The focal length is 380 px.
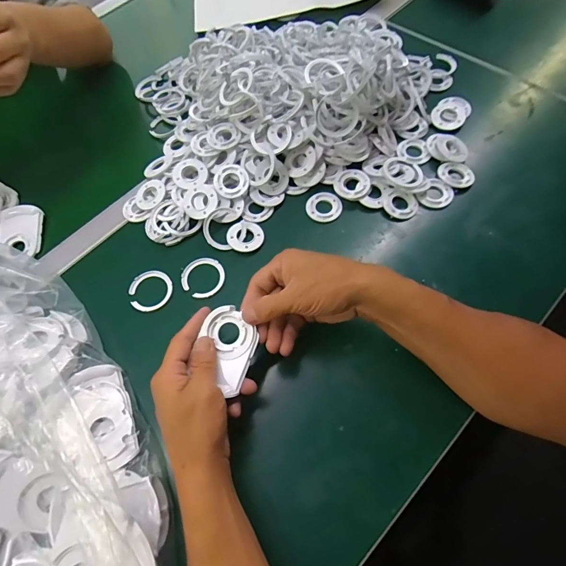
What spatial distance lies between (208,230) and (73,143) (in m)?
0.435

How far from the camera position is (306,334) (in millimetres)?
408

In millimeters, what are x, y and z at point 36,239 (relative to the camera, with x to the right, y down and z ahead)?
(-322, -57, 483)

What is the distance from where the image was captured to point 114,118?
0.705 meters

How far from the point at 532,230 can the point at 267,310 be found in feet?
1.124

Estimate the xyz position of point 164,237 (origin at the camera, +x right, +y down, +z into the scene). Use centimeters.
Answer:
(-14.8, -5.7, 46.5)

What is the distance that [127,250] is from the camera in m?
0.464

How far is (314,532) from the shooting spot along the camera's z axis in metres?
0.330

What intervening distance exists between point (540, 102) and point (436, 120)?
0.428 ft

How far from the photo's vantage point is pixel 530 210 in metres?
0.479

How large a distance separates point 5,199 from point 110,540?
1.524 feet

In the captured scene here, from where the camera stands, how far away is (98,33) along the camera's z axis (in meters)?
0.556

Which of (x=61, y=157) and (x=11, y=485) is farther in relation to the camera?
(x=61, y=157)

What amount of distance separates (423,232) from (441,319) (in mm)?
168

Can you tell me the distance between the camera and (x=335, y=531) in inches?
12.98

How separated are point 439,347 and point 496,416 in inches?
3.30

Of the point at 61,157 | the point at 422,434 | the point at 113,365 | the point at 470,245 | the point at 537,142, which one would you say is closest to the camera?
the point at 422,434

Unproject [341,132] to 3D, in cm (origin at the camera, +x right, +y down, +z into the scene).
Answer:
(7.2, -18.6, 46.7)

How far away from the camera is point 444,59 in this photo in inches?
22.44

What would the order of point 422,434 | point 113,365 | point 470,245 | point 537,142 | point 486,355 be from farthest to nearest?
point 537,142 → point 470,245 → point 113,365 → point 422,434 → point 486,355

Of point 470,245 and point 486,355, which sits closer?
point 486,355

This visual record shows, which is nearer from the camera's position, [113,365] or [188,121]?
[113,365]

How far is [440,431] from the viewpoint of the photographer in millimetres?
349
